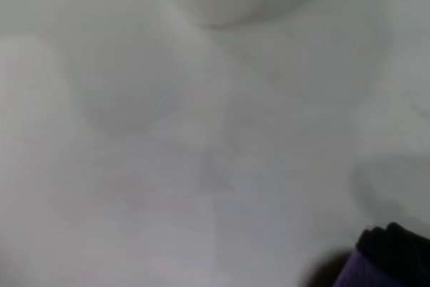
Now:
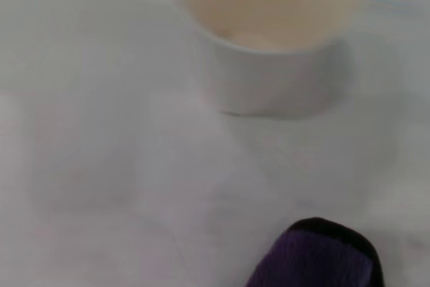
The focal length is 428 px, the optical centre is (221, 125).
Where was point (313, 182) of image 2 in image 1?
[312, 90]
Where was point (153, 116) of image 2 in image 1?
[147, 58]
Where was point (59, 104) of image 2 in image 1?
[55, 65]
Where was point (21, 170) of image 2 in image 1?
[35, 133]
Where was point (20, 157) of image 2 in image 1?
[30, 121]
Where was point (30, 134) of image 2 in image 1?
[34, 99]
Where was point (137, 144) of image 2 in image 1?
[137, 88]
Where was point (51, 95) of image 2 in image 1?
[45, 58]
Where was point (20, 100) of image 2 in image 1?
[18, 68]
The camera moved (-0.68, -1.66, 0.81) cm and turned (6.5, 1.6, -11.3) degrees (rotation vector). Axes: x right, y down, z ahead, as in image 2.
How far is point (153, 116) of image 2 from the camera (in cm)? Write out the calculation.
In image 1: (147, 58)
Lens distortion: small
With the camera's turn undone = (147, 58) rotated by (-6.5, -1.6, 11.3) degrees = (145, 92)
Disparity in y = 92 - 116 = -24 px
Pixels from centre = 92 - 125 = -33 px
Depth = (focal length * move down - pixels from centre * move ahead) / disparity = (428 * (-1.66) - (-33) * 0.81) / (-24) = (-710.48 - (-26.73)) / (-24) = -683.75 / (-24) = 28.5 cm
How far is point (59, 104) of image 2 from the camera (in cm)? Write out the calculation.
In image 1: (55, 65)
Lens distortion: small
With the camera's turn undone = (55, 65) rotated by (-6.5, -1.6, 11.3) degrees = (54, 81)
Disparity in y = 81 - 104 = -23 px
Pixels from centre = 81 - 125 = -44 px
Depth = (focal length * move down - pixels from centre * move ahead) / disparity = (428 * (-1.66) - (-44) * 0.81) / (-23) = (-710.48 - (-35.64)) / (-23) = -674.84 / (-23) = 29.3 cm
